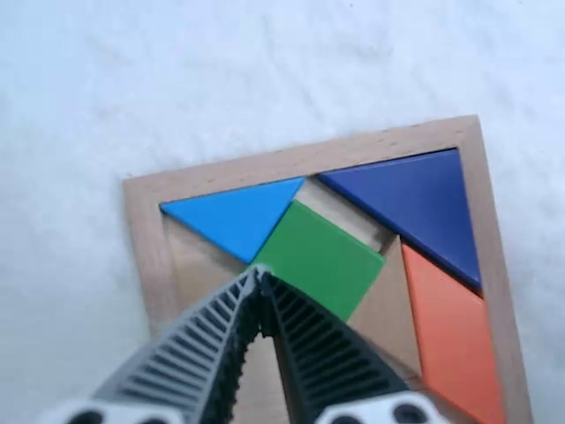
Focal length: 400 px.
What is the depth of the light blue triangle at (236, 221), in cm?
13.0
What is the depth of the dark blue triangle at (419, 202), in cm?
13.9
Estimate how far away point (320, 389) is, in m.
0.082
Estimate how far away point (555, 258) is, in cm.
14.4
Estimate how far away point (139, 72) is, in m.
0.136
